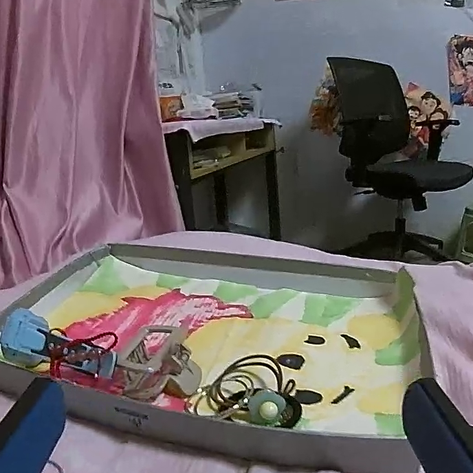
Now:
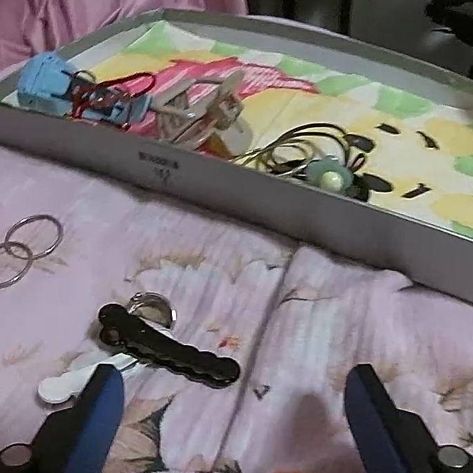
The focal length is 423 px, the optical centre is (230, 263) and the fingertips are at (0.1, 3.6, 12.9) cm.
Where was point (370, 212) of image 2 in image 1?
[303, 437]
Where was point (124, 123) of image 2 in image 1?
[95, 373]
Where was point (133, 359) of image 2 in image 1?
out of view
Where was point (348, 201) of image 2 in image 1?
[284, 432]
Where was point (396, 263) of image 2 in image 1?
[329, 464]
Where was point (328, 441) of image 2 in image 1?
out of view
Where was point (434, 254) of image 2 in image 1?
[356, 454]
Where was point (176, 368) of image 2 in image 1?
out of view
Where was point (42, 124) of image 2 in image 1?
[27, 378]
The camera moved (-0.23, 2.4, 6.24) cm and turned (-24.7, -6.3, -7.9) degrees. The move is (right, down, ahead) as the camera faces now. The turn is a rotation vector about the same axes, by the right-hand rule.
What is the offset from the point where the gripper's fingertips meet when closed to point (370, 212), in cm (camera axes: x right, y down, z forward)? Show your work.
In image 1: (303, 437)
Lens distortion: too large to triangulate
Estimated depth ≈ 17.0 cm
Right of the camera ≈ 5.9 cm
Down from the camera ≈ -2.1 cm
Offset = (right, down, depth) - fingertips = (5.9, -2.1, 17.0) - (0.1, 3.6, 12.9) = (5.8, -5.7, 4.1) cm
Would closing now pinch that exact spot? no
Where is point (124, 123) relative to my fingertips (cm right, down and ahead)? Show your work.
In image 1: (95, 373)
Lens distortion: too large to triangulate
Estimated depth ≈ 23.6 cm
Right of the camera ≈ -6.3 cm
Down from the camera ≈ -8.3 cm
Offset = (right, down, depth) - fingertips = (-6.3, -8.3, 23.6) - (0.1, 3.6, 12.9) = (-6.4, -11.9, 10.7) cm
Would closing now pinch that exact spot? no
